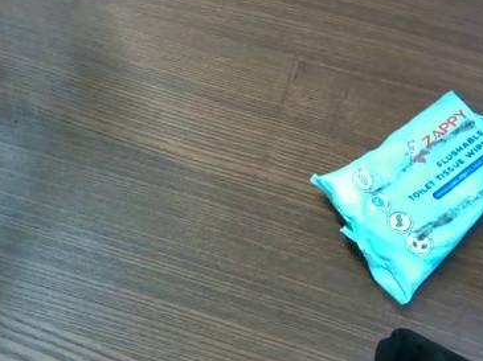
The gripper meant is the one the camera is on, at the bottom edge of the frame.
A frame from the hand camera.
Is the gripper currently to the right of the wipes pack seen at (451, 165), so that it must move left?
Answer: no
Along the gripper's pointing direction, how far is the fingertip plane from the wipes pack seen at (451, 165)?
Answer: 156 mm
